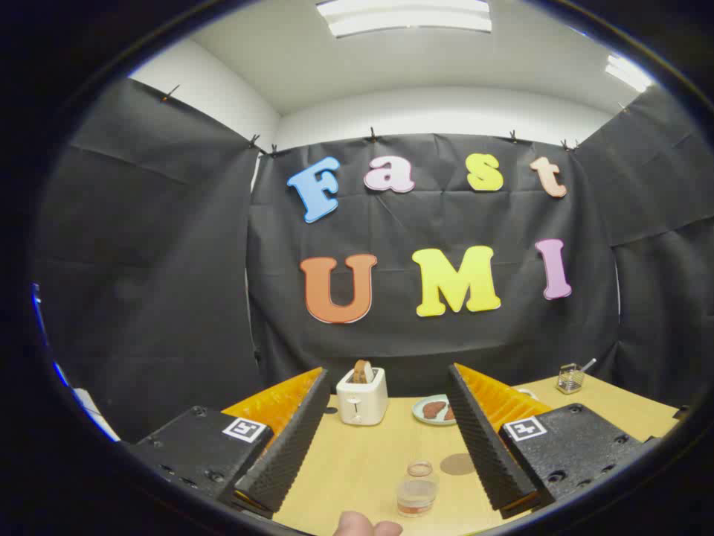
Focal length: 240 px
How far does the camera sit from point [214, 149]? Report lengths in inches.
35.1
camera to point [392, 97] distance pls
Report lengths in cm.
168.6
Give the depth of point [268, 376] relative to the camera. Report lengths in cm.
96.7
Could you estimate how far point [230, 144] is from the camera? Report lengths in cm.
98.3
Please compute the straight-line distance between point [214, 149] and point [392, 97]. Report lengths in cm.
168.9
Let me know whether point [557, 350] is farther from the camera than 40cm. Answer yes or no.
Yes.
